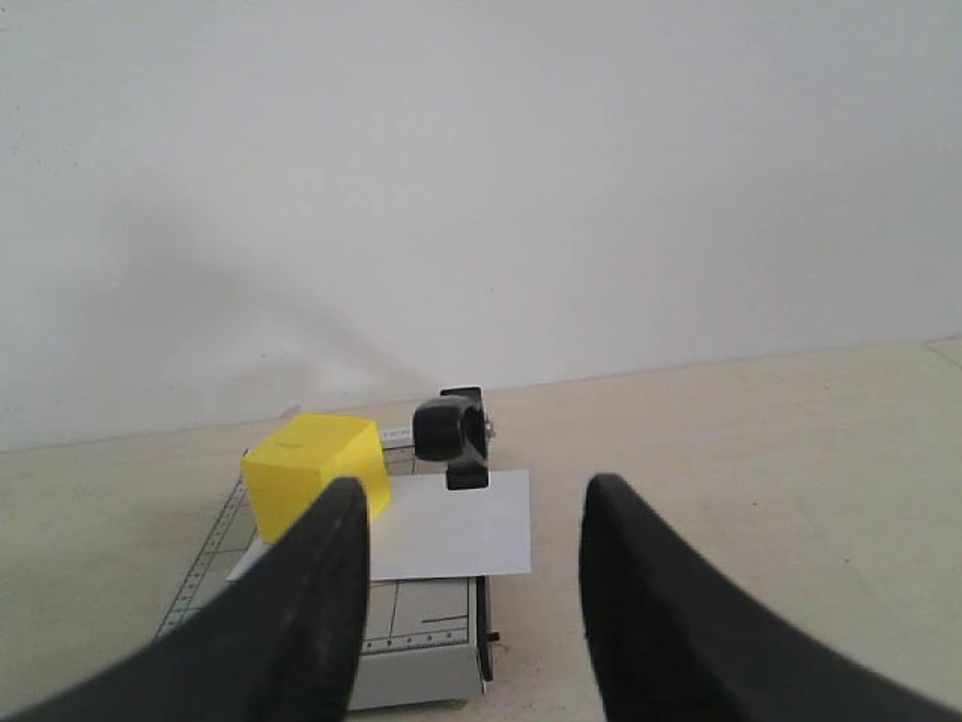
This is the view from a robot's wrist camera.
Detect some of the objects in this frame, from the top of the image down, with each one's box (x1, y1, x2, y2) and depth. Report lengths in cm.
- yellow cube: [242, 414, 391, 543]; 43.5 cm
- white paper sheet: [227, 471, 532, 581]; 45.9 cm
- black plastic part: [476, 576, 499, 681]; 40.9 cm

